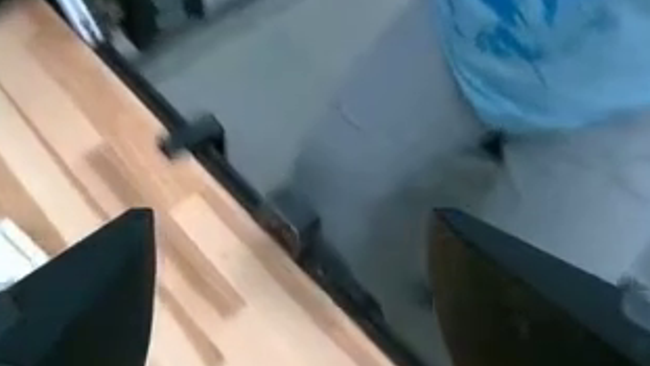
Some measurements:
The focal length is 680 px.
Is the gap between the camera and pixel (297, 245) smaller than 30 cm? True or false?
False

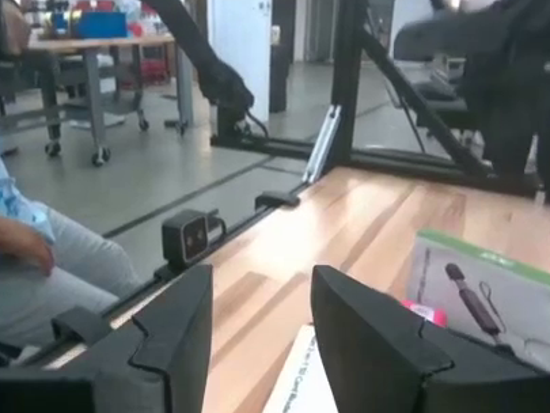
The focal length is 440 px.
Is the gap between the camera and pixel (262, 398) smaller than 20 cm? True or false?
False

